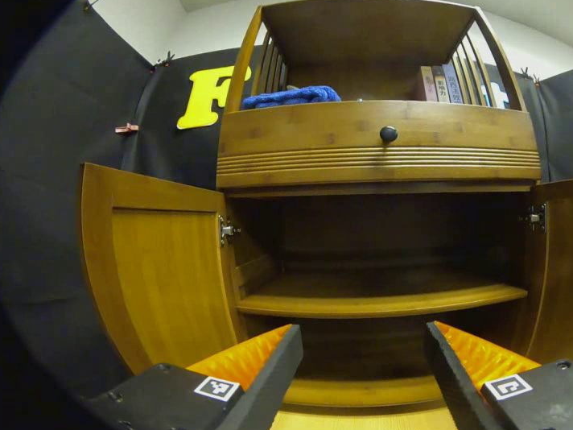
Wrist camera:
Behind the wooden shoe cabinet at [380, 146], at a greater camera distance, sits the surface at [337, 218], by 36.6 cm.
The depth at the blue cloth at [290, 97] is 45.2 cm.
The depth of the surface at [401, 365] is 52.4 cm.
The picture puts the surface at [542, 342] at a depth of 21.2 cm.
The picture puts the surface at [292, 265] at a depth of 75.5 cm.
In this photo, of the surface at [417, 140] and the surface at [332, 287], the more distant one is the surface at [332, 287].
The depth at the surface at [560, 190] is 21.0 cm.
